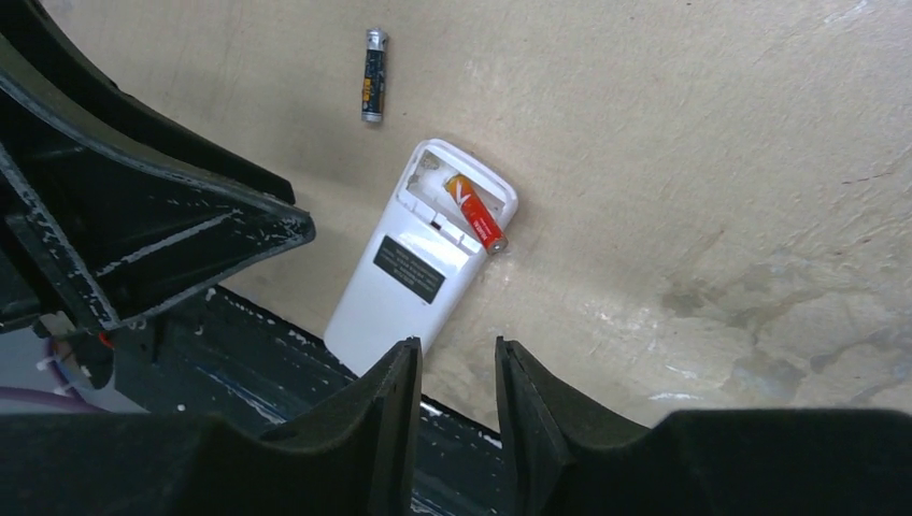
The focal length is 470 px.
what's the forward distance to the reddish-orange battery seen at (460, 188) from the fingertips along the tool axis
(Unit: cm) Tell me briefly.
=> Around 8.4 centimetres to go.
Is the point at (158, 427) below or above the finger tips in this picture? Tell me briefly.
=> In the picture, the point at (158, 427) is below the finger tips.
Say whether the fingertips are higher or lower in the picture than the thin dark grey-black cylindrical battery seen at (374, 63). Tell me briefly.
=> In the picture, the fingertips appear lower than the thin dark grey-black cylindrical battery seen at (374, 63).
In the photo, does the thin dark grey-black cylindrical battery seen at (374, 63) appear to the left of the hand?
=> Yes
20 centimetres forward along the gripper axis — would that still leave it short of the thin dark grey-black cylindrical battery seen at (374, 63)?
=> No
